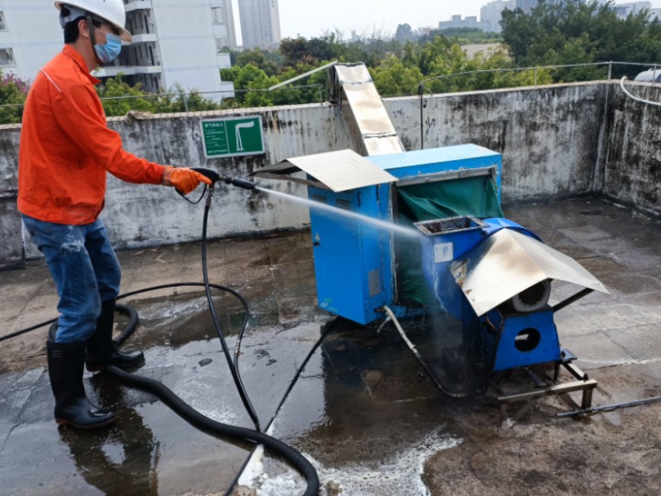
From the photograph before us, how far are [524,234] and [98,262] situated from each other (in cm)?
326

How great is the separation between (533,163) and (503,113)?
958mm

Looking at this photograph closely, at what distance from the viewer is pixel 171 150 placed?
7.05 m

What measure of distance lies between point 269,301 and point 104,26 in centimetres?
302

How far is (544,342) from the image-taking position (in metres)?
3.51

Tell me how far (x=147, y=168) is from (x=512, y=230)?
2.55 metres

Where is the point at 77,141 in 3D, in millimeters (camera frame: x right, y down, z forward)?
(-1638, -688, 3396)

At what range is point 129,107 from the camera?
1263 centimetres

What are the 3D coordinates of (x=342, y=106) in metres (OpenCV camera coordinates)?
(0.17, -1.87, 6.80)

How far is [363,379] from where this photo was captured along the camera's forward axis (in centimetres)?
409

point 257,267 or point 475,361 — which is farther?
point 257,267

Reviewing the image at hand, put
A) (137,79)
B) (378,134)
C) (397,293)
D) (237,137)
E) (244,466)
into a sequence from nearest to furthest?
1. (244,466)
2. (397,293)
3. (378,134)
4. (237,137)
5. (137,79)

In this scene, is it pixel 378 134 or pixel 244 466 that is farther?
pixel 378 134

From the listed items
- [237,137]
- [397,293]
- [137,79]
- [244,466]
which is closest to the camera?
[244,466]

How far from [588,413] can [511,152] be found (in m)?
5.15

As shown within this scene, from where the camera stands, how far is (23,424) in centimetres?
391

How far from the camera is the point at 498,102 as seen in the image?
7.59 meters

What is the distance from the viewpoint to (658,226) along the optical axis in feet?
22.5

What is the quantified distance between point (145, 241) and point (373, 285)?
421 cm

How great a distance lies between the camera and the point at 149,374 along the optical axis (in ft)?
14.5

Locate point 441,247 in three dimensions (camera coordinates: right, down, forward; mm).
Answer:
(815, -6, 3739)

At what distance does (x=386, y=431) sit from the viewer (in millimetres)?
3500

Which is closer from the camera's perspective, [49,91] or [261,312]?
[49,91]
